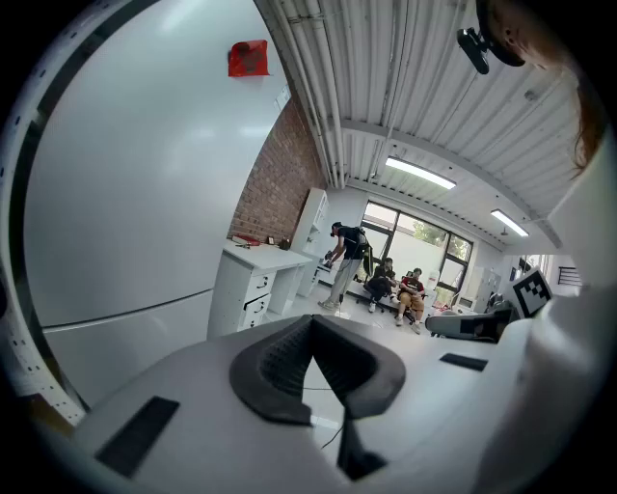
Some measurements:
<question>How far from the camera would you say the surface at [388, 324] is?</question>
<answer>2.29 metres</answer>
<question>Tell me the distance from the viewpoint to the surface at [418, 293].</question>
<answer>2.61 metres</answer>
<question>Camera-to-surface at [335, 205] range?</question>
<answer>3.59 metres</answer>
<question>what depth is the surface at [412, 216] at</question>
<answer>3.42 metres</answer>
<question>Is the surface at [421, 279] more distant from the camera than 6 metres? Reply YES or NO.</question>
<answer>NO</answer>
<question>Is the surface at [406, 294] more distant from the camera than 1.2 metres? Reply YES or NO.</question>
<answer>YES</answer>
